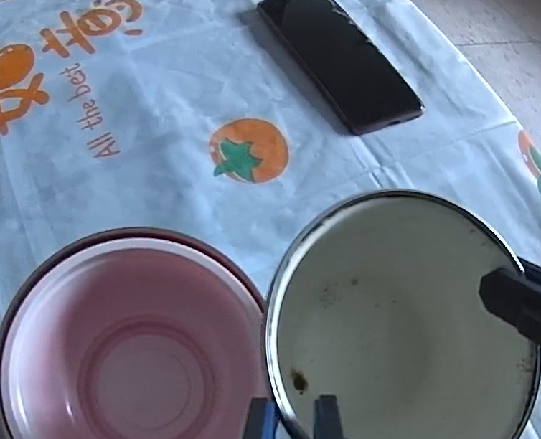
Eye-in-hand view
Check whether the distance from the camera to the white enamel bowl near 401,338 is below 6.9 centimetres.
no
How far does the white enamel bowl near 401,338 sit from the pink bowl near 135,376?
13.3 centimetres
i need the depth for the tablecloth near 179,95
30.6 centimetres
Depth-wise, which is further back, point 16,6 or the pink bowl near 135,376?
point 16,6
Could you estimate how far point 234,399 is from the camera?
19.0 centimetres
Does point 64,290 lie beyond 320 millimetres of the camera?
no
